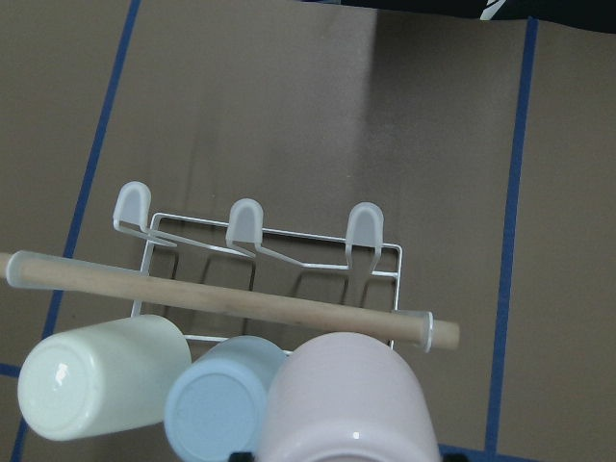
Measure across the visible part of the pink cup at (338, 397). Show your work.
Real size ≈ 5.6 cm
Opposite edges: (269, 397), (423, 397)
Size in the image = 423 − 269 = 154 px
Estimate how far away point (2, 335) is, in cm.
41.0
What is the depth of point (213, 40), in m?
0.451
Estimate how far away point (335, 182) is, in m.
0.416
